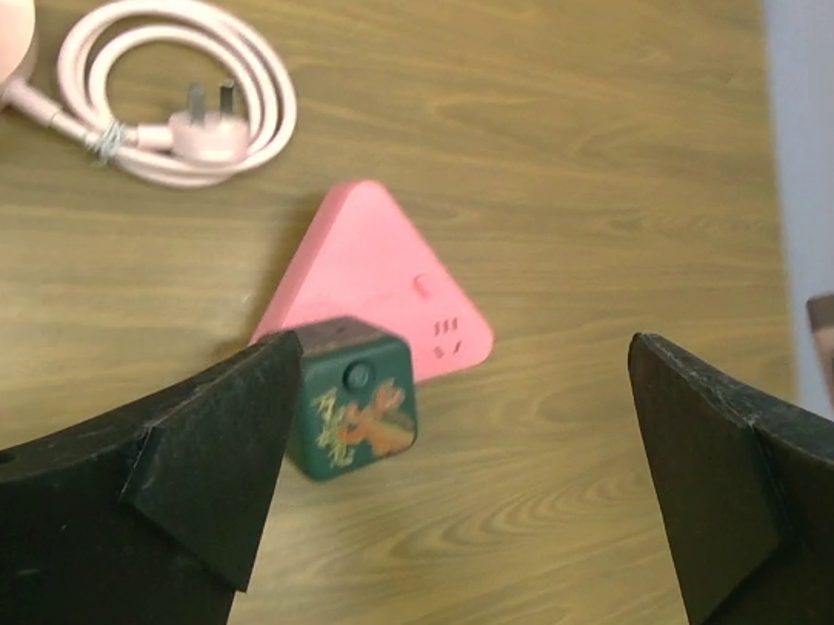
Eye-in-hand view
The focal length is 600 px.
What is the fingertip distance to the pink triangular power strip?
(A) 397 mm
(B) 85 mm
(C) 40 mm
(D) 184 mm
(D)
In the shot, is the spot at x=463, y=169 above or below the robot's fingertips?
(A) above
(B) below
(A)
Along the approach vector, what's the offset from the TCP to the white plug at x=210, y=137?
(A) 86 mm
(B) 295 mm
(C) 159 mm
(C)
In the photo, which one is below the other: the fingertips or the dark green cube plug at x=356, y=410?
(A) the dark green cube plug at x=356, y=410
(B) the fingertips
(A)
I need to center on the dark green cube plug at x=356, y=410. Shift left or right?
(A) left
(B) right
(A)
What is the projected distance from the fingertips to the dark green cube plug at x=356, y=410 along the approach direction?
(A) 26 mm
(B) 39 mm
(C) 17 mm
(B)
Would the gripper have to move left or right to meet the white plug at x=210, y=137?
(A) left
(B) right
(A)
